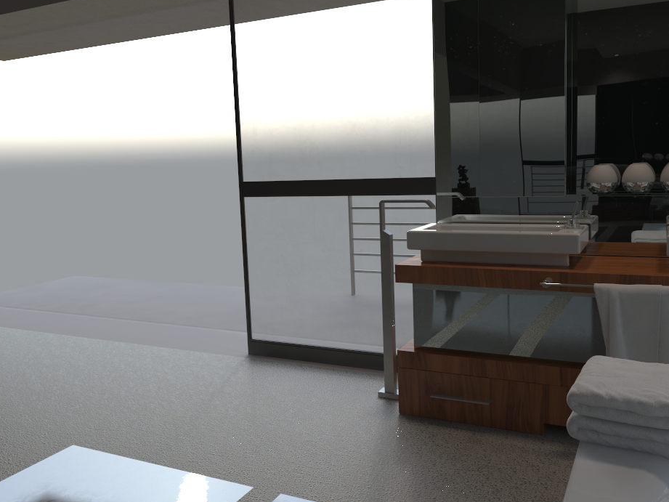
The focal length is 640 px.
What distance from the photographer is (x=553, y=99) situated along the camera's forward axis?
116 inches

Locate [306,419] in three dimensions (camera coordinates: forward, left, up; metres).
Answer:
(3.01, 0.13, -0.78)

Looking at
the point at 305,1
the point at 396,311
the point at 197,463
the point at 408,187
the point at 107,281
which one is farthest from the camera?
the point at 305,1

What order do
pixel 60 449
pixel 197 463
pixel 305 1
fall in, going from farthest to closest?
pixel 305 1 → pixel 60 449 → pixel 197 463

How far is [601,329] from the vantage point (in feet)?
8.60

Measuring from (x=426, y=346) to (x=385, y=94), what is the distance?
3.49 metres

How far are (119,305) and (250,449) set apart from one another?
333cm

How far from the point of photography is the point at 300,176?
641cm

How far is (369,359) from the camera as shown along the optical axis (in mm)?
3680

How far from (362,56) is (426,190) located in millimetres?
3215

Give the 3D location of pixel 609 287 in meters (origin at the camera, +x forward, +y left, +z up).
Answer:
(2.46, -1.05, -0.14)

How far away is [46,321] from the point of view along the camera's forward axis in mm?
5157

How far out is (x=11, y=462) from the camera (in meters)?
2.68

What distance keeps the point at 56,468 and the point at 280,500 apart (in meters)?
0.97

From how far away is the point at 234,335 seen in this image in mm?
4510

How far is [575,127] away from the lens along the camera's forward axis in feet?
10.3

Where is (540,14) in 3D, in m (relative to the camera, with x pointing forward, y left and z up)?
(2.92, -0.94, 1.08)

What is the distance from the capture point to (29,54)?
6.15m

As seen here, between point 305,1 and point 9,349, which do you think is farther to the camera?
point 305,1

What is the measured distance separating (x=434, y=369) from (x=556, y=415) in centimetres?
54

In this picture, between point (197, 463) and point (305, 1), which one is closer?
point (197, 463)

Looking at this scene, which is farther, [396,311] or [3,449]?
[396,311]

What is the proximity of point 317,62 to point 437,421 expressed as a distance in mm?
4362
